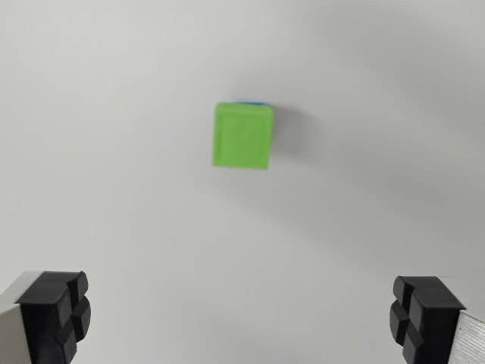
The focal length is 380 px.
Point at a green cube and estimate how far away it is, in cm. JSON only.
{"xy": [243, 127], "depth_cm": 35.5}
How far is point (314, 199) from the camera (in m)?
0.482
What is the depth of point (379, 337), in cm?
53.4
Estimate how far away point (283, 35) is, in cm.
43.2
